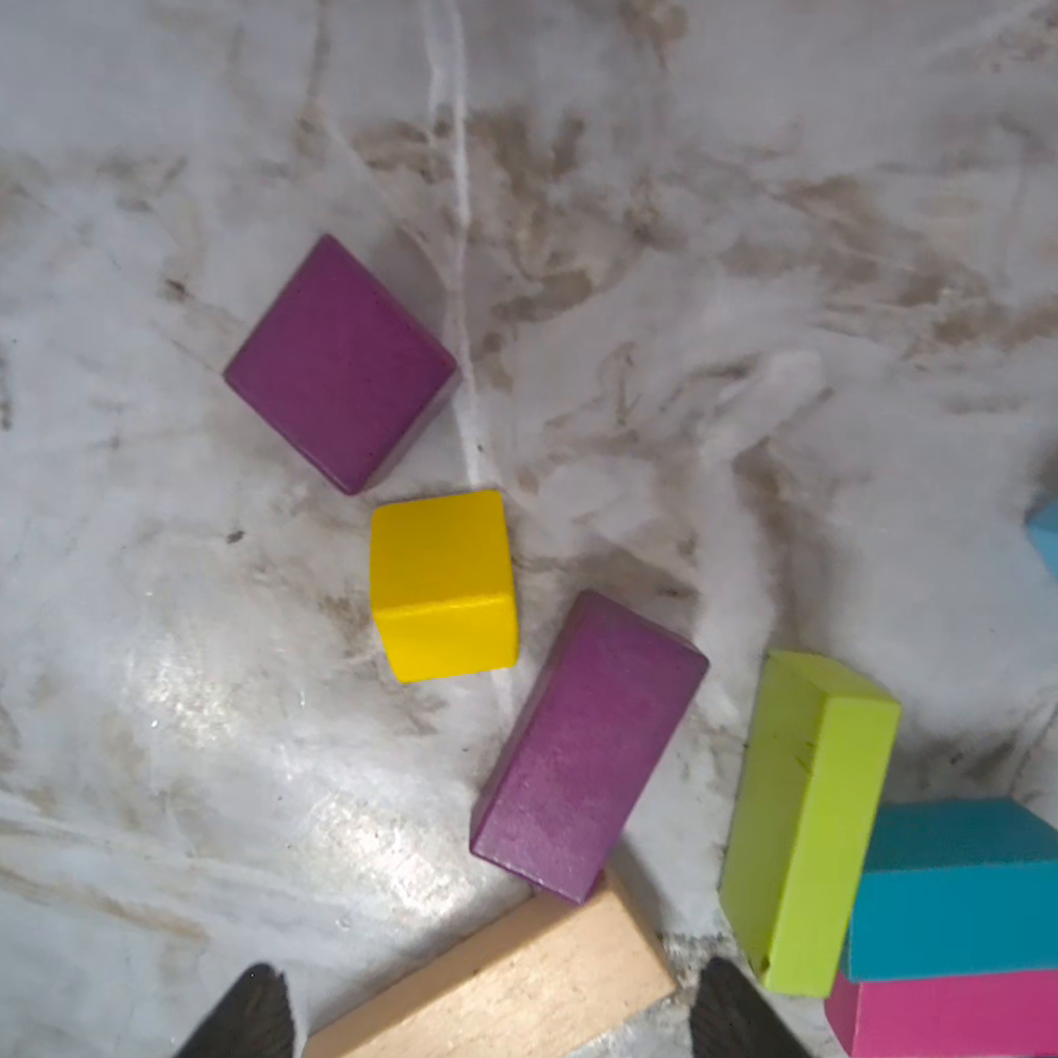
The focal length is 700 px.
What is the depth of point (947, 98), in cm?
13.8
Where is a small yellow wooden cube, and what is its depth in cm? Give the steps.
Position in the image: (444, 585)
Endpoints: (428, 499), (456, 675)
Size in the image = √((456 - 428)² + (675 - 499)²) = 178 px
Physical size ≈ 3.6 cm
Distance = focal length · physical size / size in the image = 700 · 3.6 / 178 = 14.2 cm
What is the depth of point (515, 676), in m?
0.161
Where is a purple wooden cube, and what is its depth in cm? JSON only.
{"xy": [338, 363], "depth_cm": 11.9}
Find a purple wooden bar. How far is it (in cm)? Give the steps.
Position in the image: (588, 746)
Endpoints: (518, 876), (648, 620)
Size in the image = √((648 - 518)² + (876 - 620)²) = 287 px
Physical size ≈ 6.0 cm
Distance = focal length · physical size / size in the image = 700 · 6.0 / 287 = 14.6 cm
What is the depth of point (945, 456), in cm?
15.1
